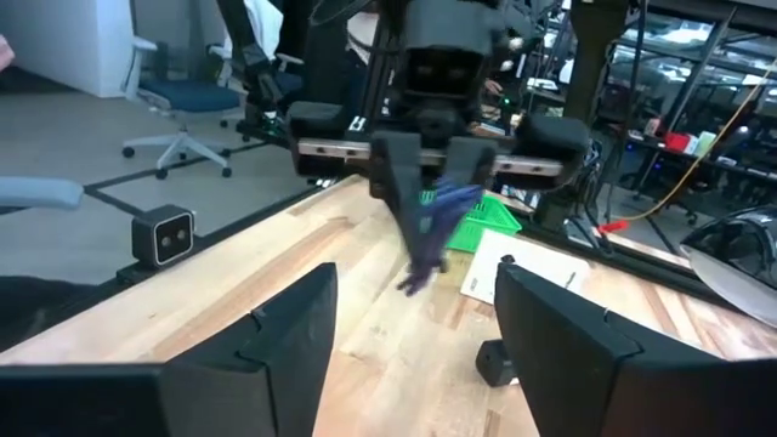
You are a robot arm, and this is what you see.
What's the spacing between the jaw tips and the white card in millimetres? Answer in a sentence.
=> I'd put it at 359 mm.
